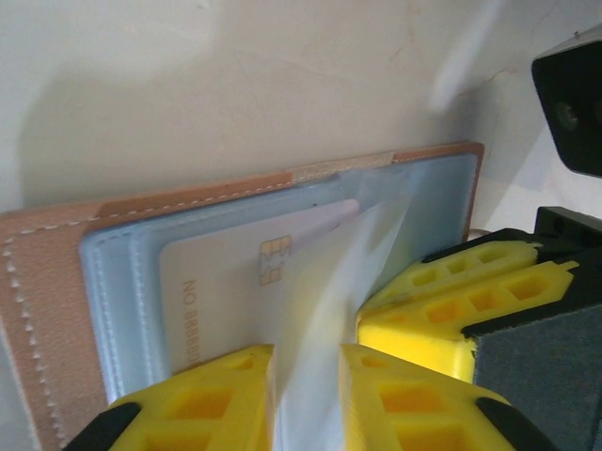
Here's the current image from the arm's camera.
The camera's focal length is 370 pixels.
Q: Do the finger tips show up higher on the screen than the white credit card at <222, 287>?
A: no
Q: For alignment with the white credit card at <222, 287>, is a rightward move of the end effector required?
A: no
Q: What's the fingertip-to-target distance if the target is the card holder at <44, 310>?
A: 0.059 m
